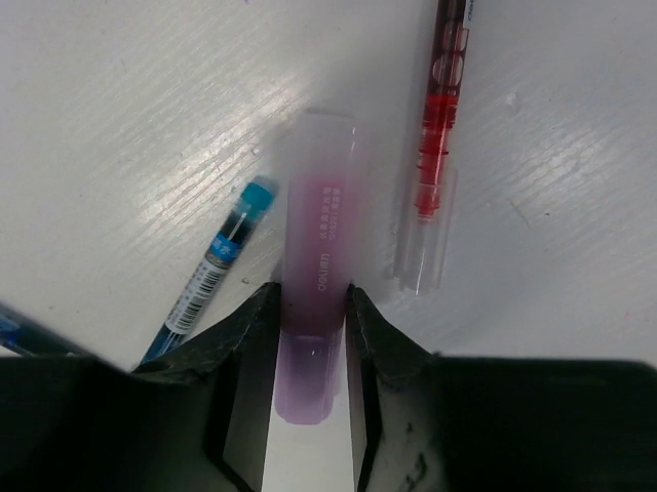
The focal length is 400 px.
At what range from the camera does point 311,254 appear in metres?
0.138

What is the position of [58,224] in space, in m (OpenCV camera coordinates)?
(-0.095, -0.009, 0.141)

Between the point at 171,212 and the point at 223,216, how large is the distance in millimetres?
18

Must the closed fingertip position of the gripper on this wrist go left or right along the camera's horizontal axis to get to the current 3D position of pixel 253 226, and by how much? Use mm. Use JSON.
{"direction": "left", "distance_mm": 19}

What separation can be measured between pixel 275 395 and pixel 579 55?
0.155 meters

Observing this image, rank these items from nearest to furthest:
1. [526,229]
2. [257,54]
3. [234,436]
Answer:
[234,436], [257,54], [526,229]

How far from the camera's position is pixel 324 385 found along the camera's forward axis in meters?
0.157

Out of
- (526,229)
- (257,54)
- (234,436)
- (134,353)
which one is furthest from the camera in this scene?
(134,353)

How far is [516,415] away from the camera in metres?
0.031

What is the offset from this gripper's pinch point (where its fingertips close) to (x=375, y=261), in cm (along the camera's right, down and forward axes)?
(2.3, -1.2, -0.4)

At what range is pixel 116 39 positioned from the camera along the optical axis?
11.8cm

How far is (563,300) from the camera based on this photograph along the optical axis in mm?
151

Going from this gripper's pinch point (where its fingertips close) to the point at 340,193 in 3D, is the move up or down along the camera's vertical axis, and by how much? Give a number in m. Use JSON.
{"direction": "up", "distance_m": 0.035}

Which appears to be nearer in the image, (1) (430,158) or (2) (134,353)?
(1) (430,158)

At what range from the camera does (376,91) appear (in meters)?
0.123

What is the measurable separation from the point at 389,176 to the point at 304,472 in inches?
5.66

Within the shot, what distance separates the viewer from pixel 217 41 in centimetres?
11.8

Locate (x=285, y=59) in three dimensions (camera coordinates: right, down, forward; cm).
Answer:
(-1.3, -5.7, 12.0)

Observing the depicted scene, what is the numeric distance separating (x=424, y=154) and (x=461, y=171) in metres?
0.016

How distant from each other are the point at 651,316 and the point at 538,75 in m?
0.105

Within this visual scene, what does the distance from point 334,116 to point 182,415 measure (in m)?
0.100

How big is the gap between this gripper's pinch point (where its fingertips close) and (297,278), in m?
0.012

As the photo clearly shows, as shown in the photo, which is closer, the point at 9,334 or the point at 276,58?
the point at 276,58

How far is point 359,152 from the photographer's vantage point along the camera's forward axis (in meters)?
0.129

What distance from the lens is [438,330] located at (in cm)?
15.7

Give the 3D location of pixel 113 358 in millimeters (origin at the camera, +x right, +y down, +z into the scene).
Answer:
(-88, 44, 163)

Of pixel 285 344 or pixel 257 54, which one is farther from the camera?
pixel 285 344
